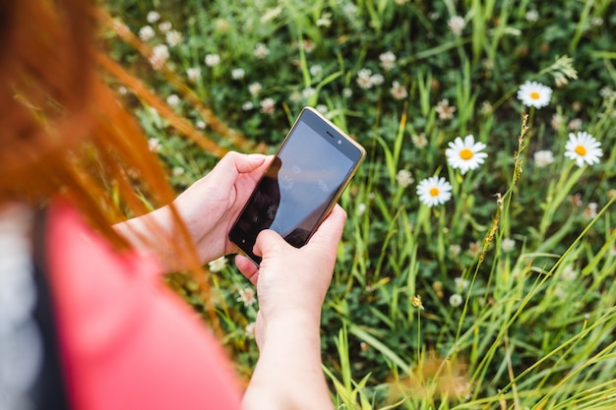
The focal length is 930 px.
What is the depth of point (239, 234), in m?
0.851
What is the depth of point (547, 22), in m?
1.078
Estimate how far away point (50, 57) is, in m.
0.503
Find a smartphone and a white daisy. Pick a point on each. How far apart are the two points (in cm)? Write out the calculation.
Smartphone: pixel (298, 184), depth: about 84.8 cm
White daisy: pixel (465, 153), depth: about 88.8 cm
Offset across the image: about 16.3 cm
Depth offset = 88.8 - 84.8 = 4.0 cm
Straight-line distance = sqrt(offset across the image^2 + depth offset^2) = sqrt(16.3^2 + 4.0^2) = 16.8 cm
